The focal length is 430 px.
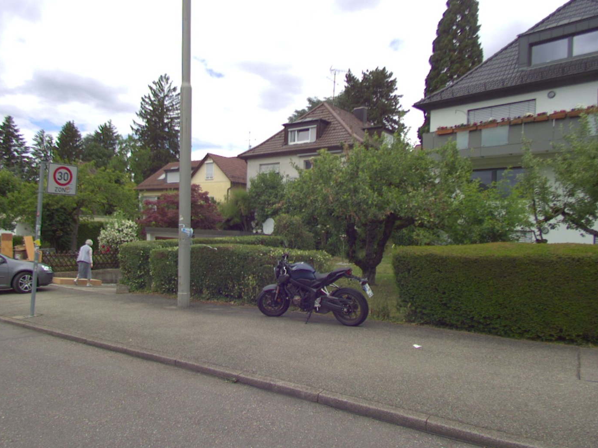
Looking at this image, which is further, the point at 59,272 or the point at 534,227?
the point at 59,272

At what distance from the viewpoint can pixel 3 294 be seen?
425 inches

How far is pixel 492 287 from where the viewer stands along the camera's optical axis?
6.52 m

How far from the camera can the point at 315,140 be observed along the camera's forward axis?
3030 cm

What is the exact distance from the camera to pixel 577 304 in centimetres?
599

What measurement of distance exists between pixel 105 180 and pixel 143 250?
39.6 feet

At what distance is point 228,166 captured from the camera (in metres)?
43.9

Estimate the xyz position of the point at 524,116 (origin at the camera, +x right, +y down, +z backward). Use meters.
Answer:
(8.85, -4.14, -18.18)

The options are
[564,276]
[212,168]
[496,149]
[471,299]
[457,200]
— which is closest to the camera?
[564,276]

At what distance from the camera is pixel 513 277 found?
20.7 feet

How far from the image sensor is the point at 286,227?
17.3m

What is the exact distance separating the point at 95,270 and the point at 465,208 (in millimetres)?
14140

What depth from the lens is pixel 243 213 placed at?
23.0 meters

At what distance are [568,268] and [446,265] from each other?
1.51m

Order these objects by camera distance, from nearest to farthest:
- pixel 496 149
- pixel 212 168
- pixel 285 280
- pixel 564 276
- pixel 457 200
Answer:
pixel 564 276 → pixel 285 280 → pixel 457 200 → pixel 496 149 → pixel 212 168

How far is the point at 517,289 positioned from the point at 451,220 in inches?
197

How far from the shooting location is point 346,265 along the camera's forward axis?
22.9 feet

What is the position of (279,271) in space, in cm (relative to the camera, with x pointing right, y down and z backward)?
(-36, 79, -737)

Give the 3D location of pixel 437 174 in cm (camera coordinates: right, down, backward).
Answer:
(339, -119, -1114)

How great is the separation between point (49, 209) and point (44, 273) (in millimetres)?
11469

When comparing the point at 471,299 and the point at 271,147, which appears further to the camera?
the point at 271,147

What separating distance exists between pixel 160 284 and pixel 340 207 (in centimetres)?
494

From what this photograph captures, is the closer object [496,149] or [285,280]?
[285,280]
